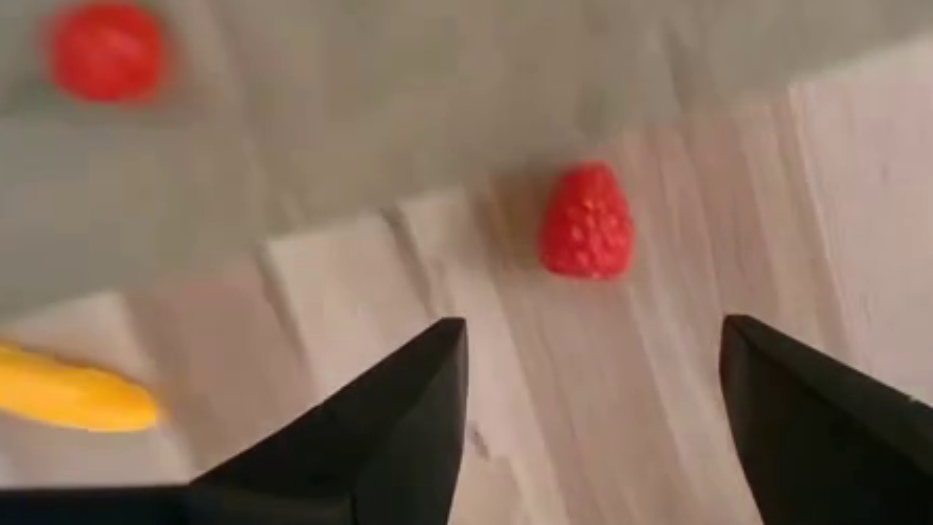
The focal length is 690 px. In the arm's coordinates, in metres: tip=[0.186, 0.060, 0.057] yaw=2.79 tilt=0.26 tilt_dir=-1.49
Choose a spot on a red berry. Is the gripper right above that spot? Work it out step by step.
Red berry: pixel (589, 223)
Spot straight below the gripper: (604, 278)
Error right in the image ≈ -0.004 m
Error up in the image ≈ 0.013 m
Image right, in the arm's axes = (cos(yaw), sin(yaw)) = (cos(2.79), sin(2.79)) = (-0.939, 0.344)
Image up, in the arm's axes = (-sin(yaw), cos(yaw)) = (-0.344, -0.939)
Move = error right × image right + error up × image up = -0.004 × (-0.939, 0.344) + 0.013 × (-0.344, -0.939) = (-0.001, -0.014) m
New position = tip + move = (0.186, 0.060) + (-0.001, -0.014) = (0.185, 0.046) m
Distance to move = √((-0.001)² + (-0.014)²) = 0.014 m
Lined up (within 0.02 m)? 0.014 < 0.02, so yes
